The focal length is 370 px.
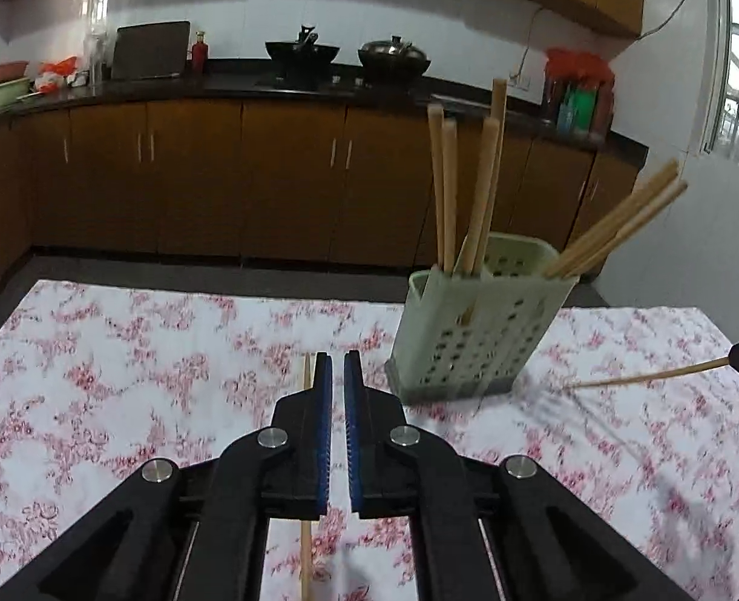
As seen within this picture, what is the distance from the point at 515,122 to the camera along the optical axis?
54.02 inches

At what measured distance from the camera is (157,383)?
0.292 metres

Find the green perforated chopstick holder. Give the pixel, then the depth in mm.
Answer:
[479,337], 294 mm

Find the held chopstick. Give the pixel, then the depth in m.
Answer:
[648,377], 0.408 m

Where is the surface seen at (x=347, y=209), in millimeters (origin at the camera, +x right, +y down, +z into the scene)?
(-88, -362, 1467)

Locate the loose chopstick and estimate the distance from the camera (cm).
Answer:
(306,573), 19.6 cm

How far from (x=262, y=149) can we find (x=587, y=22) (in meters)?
1.991

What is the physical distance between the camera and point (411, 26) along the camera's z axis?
1509 millimetres

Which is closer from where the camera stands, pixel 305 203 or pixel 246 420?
pixel 246 420

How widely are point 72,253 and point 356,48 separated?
1756 millimetres

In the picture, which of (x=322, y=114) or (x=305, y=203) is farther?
(x=305, y=203)

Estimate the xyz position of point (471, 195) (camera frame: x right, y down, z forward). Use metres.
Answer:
(0.437, -0.434, 1.503)

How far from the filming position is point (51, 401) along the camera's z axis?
0.772 feet

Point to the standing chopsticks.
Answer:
[451,191]

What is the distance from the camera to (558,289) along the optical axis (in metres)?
0.278

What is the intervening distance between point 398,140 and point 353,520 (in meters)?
1.339

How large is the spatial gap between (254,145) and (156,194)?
462mm

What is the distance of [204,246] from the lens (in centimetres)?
146.3

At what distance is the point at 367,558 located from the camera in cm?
21.2

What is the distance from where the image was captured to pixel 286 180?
1356mm

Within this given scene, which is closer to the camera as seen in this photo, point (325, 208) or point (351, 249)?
point (325, 208)
